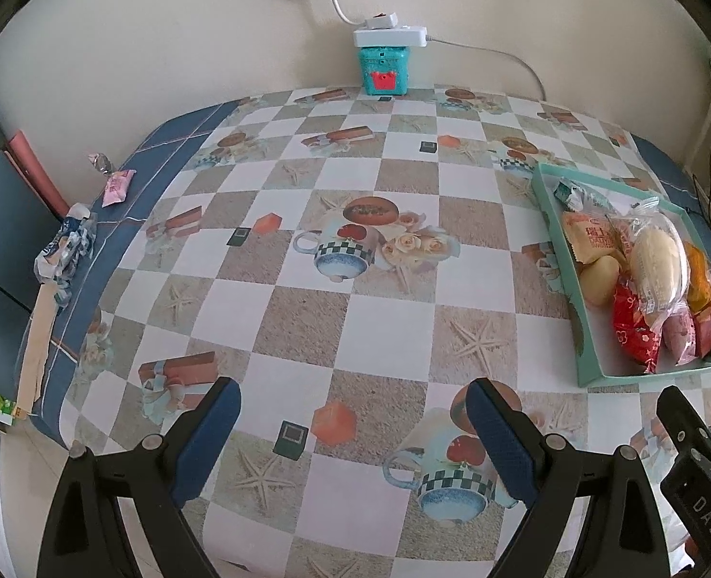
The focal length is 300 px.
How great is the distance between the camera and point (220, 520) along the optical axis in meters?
0.15

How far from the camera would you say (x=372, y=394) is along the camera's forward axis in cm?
19.1

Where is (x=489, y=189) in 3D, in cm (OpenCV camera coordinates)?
(14.3, -10.7, 28.0)

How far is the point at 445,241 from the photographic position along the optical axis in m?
0.25

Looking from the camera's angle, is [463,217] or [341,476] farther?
[463,217]

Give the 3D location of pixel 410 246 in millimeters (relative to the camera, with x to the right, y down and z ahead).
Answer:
(47, -37, 250)

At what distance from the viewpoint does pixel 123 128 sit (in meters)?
0.58

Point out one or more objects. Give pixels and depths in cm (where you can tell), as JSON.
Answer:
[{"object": "plain cream wall", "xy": [160, 41]}, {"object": "teal box", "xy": [384, 70], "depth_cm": 38.4}, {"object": "pink packet", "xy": [118, 187], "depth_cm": 36.8}, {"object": "white power strip", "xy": [390, 34]}, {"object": "desk", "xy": [353, 315], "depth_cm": 22.5}]

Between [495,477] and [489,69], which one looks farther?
[489,69]

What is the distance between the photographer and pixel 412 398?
18.7cm

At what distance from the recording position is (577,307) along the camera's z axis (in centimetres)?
18.1

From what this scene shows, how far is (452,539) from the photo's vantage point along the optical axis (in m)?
0.13

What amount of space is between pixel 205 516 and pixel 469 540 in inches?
7.38

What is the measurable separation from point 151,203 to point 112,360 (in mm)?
246

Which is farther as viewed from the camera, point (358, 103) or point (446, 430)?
point (358, 103)

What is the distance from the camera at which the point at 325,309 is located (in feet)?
0.76

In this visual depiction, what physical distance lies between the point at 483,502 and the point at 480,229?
22.5cm

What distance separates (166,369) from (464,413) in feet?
0.80
